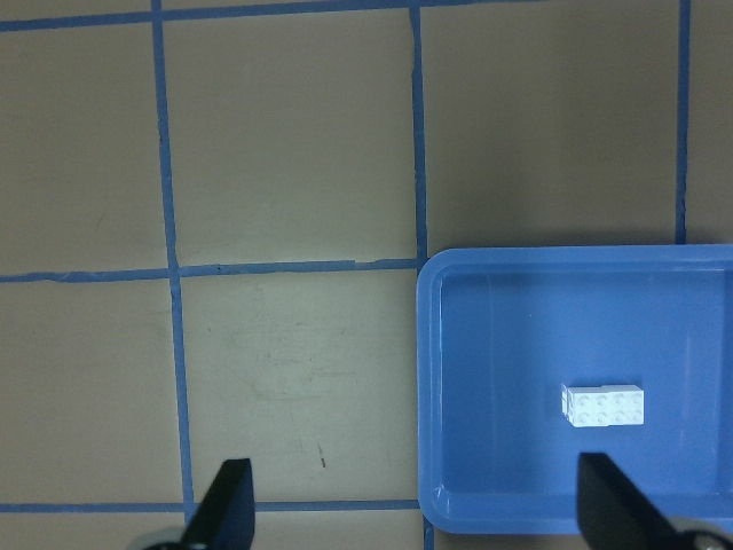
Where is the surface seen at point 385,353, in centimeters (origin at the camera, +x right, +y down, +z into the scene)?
(1.5, 7.4, 51.5)

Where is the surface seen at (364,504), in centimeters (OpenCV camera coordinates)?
(-0.5, 22.6, 52.9)

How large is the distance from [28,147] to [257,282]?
0.843 feet

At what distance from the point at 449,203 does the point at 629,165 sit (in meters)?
0.169

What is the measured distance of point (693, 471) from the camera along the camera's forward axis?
511 mm

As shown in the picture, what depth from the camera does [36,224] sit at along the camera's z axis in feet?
1.698

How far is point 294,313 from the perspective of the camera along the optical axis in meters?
0.515

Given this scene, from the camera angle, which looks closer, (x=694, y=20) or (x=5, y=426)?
(x=694, y=20)

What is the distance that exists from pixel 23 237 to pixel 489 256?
44.9cm

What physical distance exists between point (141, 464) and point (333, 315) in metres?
0.248

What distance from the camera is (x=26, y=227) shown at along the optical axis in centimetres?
51.8

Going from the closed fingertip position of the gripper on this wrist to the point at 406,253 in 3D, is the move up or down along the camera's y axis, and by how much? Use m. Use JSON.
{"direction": "up", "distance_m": 0.080}

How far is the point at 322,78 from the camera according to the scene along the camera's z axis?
49.5 centimetres

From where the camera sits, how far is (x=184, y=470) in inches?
20.99

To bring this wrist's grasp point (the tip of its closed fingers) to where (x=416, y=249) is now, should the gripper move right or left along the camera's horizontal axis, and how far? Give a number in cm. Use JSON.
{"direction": "right", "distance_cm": 3.2}

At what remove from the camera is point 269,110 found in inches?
19.68

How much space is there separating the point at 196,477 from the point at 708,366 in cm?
51.0

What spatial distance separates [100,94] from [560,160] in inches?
17.28

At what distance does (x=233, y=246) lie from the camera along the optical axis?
1.681ft

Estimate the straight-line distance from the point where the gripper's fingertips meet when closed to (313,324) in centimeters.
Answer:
36.2

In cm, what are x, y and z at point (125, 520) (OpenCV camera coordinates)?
(-24.9, 24.9, 54.1)

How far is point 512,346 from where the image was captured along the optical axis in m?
0.509

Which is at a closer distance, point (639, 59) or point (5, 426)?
point (639, 59)

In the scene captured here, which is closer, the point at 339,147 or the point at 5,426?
the point at 339,147

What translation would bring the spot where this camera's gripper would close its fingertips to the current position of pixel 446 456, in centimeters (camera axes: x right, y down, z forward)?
(6.2, 11.8, 35.9)
